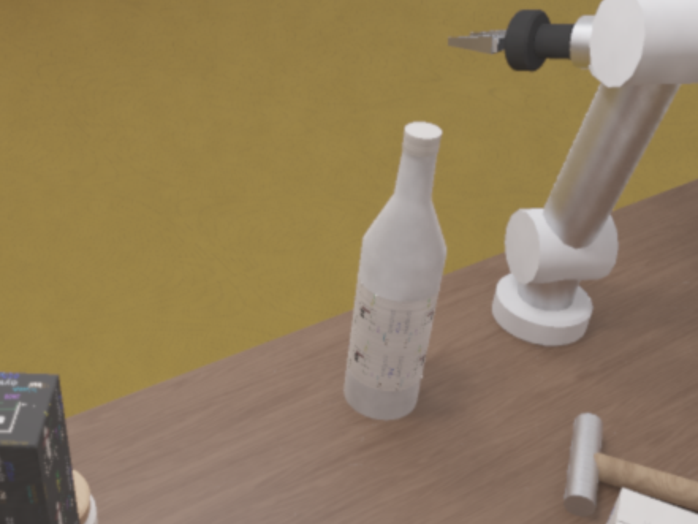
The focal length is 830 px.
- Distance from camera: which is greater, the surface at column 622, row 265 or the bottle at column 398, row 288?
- The surface at column 622, row 265
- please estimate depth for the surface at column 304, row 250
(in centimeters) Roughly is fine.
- 265 cm
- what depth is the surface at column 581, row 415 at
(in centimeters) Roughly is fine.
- 85 cm
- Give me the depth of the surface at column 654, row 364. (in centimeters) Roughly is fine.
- 96 cm
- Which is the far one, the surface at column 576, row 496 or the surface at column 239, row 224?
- The surface at column 239, row 224
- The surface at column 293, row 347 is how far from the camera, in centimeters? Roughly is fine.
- 92 cm
